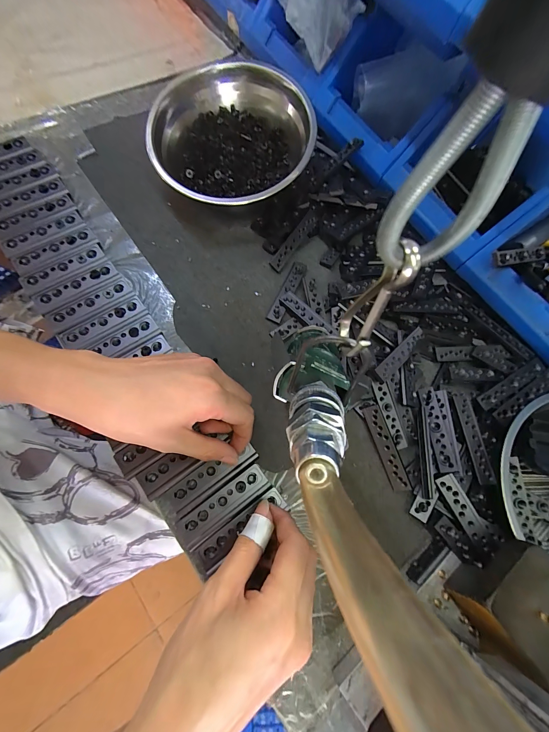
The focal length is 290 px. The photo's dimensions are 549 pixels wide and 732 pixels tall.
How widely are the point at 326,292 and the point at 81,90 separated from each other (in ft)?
1.50

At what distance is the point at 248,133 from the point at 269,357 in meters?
0.31

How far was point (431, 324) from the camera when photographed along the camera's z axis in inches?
14.19

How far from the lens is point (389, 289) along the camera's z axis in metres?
0.07

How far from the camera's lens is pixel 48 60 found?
1.350ft

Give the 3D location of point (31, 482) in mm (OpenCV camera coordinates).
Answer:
(-329, 158, 388)

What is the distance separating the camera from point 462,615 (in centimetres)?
25.2

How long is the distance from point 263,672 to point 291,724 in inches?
5.38

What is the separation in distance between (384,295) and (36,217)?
43.5 cm

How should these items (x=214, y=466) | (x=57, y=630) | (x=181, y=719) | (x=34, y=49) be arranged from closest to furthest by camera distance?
(x=181, y=719) < (x=214, y=466) < (x=34, y=49) < (x=57, y=630)

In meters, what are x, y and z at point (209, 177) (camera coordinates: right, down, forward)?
(-0.084, -0.245, 0.374)

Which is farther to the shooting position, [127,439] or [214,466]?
[214,466]

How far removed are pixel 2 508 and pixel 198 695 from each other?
0.34 meters

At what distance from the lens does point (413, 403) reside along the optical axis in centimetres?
30.4

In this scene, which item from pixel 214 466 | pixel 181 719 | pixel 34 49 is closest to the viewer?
pixel 181 719

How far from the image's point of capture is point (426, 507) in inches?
11.00

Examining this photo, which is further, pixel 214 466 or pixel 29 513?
pixel 29 513

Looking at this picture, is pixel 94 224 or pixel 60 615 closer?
pixel 94 224

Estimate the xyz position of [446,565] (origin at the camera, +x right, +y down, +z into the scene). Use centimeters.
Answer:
(15.8, 18.3, 26.4)

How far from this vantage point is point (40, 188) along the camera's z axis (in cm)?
34.8

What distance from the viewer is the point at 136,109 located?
41.1cm

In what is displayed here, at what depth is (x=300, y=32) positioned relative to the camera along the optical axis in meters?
0.37

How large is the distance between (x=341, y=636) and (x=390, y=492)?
13.0cm
